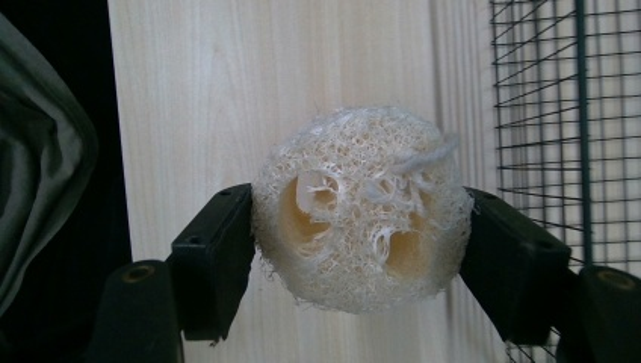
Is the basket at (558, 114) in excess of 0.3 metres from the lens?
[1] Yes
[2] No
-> 2
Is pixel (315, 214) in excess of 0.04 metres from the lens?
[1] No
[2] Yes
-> 2
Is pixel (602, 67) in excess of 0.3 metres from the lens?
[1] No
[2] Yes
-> 1
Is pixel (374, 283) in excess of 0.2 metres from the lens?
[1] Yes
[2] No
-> 2
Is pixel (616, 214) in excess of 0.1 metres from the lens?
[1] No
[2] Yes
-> 2
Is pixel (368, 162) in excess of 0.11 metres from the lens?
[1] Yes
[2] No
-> 2
